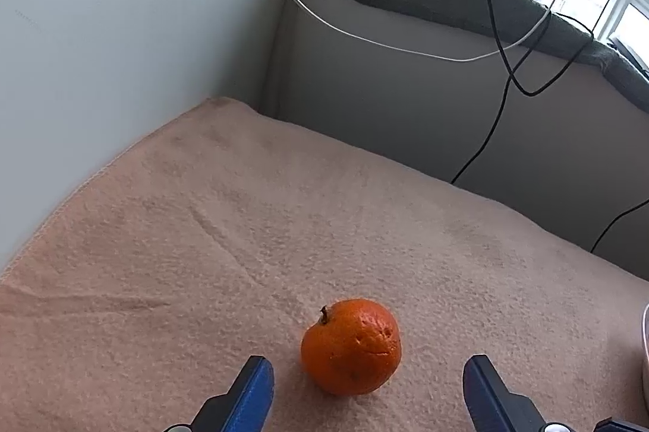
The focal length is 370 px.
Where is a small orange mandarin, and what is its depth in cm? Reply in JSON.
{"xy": [352, 353], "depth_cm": 13.0}
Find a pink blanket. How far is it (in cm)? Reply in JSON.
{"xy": [199, 253], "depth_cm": 17.1}
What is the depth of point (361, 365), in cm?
13.1
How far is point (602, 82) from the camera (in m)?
0.328
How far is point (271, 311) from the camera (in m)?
0.165
